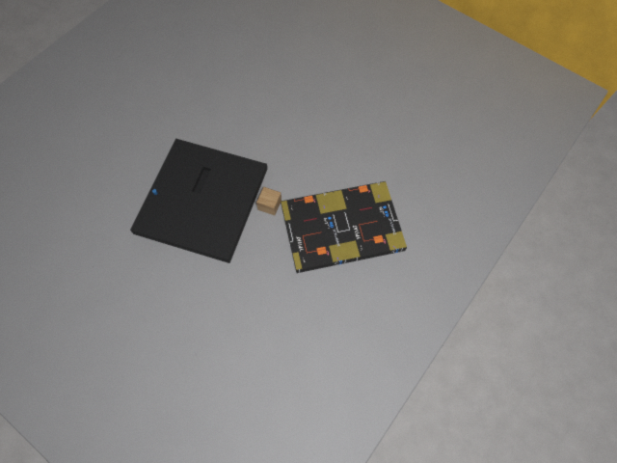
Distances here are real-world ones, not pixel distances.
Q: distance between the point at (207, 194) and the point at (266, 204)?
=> 102 mm
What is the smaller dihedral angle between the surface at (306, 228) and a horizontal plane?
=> 0 degrees
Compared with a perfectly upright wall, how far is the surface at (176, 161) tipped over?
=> 90 degrees
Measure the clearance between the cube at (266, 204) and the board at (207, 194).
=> 11 mm
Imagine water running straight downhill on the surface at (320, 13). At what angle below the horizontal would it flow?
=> 0 degrees
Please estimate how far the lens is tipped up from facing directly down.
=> 23 degrees
